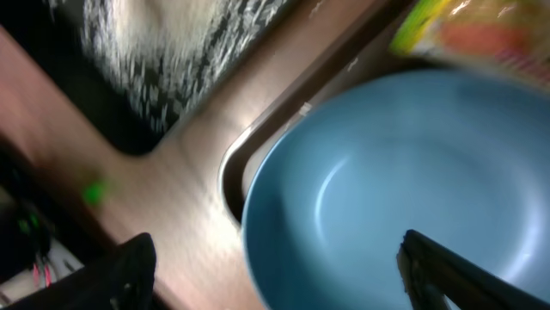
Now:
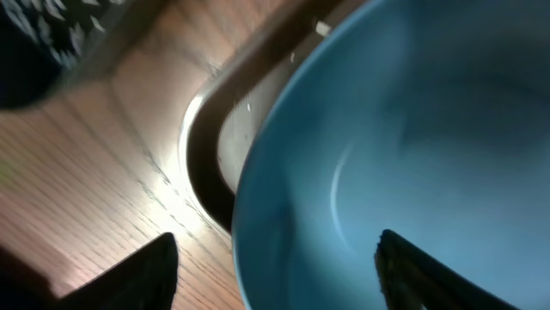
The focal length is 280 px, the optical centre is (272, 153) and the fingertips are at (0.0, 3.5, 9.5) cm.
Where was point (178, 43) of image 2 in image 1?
[220, 115]
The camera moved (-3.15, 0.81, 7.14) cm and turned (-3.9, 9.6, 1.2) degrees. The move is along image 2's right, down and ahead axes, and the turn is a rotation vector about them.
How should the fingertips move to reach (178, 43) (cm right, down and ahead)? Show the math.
Match in image 1: (220, 115)
Lens distortion: small
Corrected for the turn = (220, 115) rotated by (3.9, -9.6, -1.2) degrees = (167, 95)
Parallax in y = 95 - 43 = 52 px
Pixels from centre = 95 - 153 = -58 px
Depth = (focal length * move down - pixels from centre * move ahead) / parallax = (280 * 0.81 - (-58) * 7.14) / 52 = (226.8 - (-414.12)) / 52 = 640.92 / 52 = 12.3 cm
Right of the camera = (x - centre x) * depth / focal length = (178 - 272) * 12.3 / 280 = -4.1 cm
Down from the camera = (y - centre y) * depth / focal length = (43 - 153) * 12.3 / 280 = -4.8 cm
From the fingertips = (right, down, depth) - fingertips = (-4.1, -4.8, 12.3) - (0.0, 3.5, 9.5) = (-4.1, -8.3, 2.8) cm
Is that point where the fingertips would close? no
